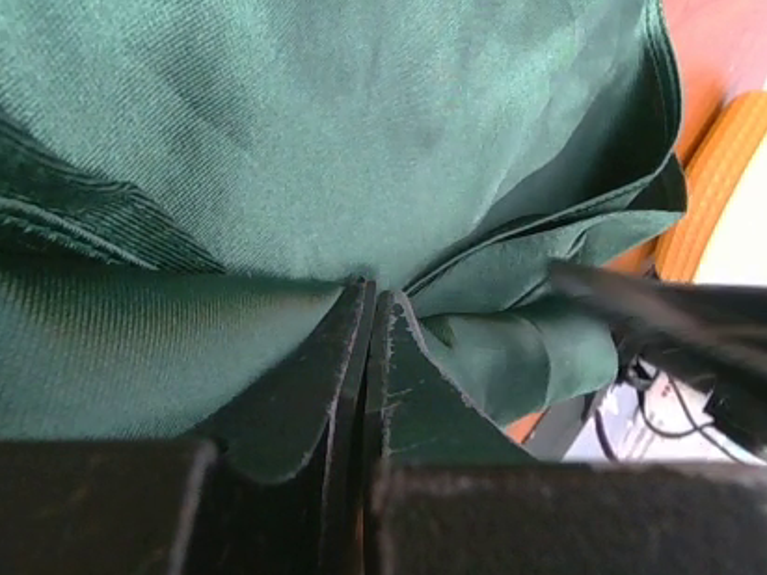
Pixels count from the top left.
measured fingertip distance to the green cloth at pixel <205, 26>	3 inches
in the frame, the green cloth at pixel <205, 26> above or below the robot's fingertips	above
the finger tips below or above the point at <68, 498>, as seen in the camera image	above
